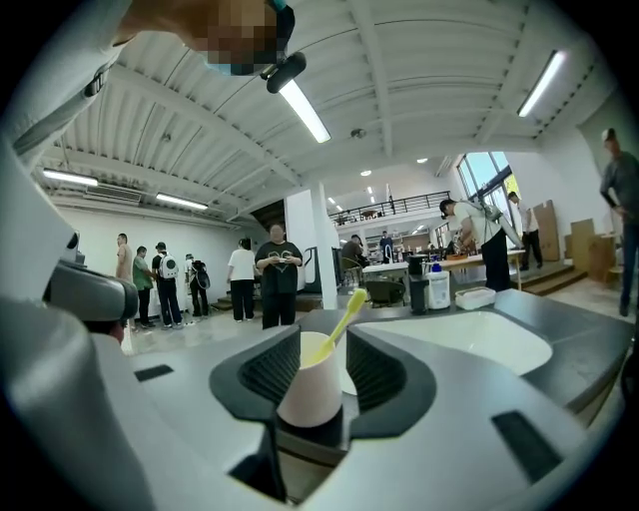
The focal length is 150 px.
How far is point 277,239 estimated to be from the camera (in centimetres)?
155.5

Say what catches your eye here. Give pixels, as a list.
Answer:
- cup [313, 389]
